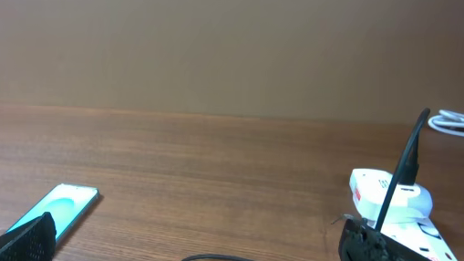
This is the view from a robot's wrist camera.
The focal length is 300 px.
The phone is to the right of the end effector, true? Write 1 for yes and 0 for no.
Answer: 0
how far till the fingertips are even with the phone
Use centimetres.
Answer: Approximately 23.4 cm.
